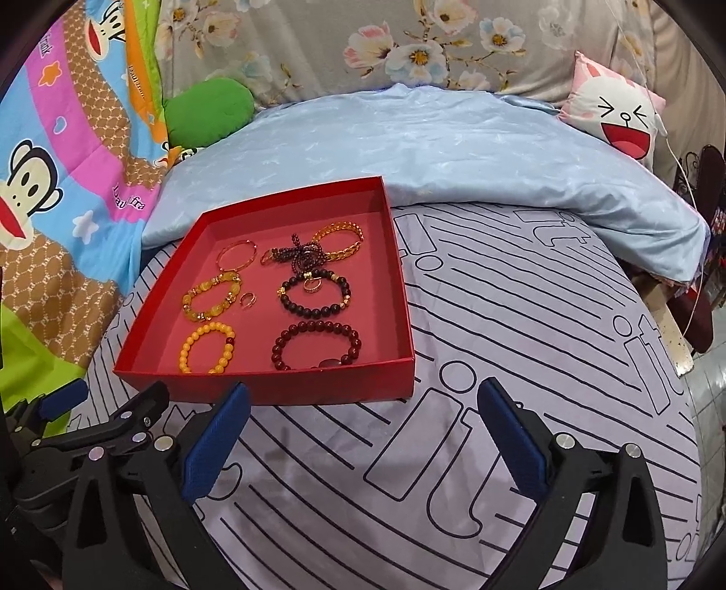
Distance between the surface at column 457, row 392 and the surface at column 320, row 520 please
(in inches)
4.8 inches

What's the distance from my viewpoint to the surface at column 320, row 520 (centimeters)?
13.1 centimeters

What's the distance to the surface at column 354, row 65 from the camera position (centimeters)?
72.1 centimeters

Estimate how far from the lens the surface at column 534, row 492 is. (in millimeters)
54 millimeters

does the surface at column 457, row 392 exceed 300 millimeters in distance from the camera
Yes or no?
No

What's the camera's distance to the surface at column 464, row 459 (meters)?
0.145 meters

